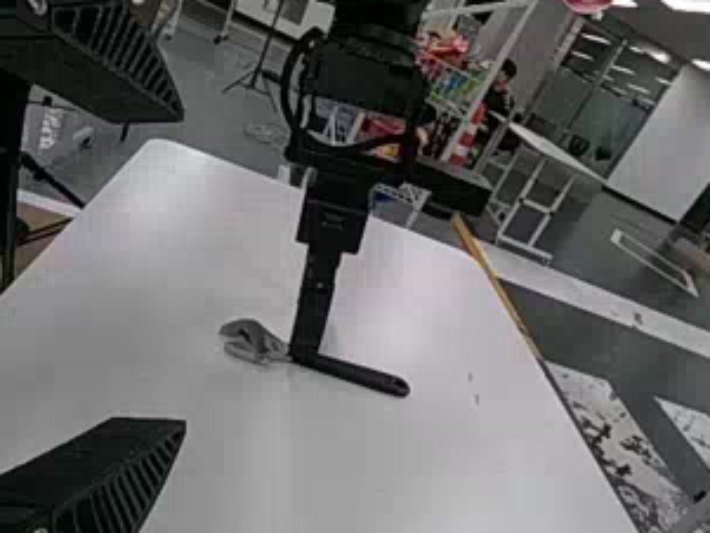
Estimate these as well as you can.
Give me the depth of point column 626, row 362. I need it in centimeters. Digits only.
283.4

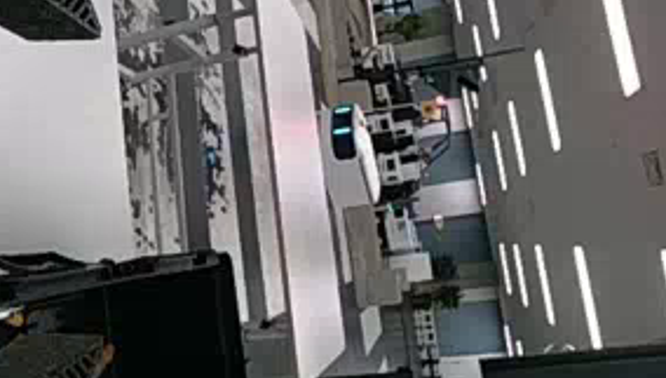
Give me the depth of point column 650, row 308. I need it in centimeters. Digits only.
430.4

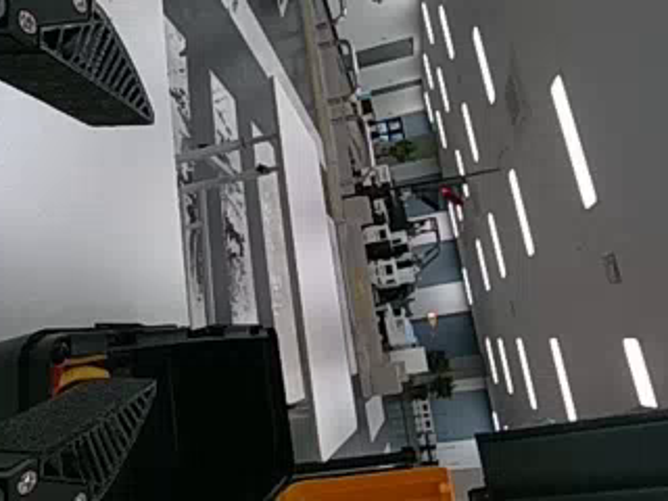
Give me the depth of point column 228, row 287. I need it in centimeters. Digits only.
261.2

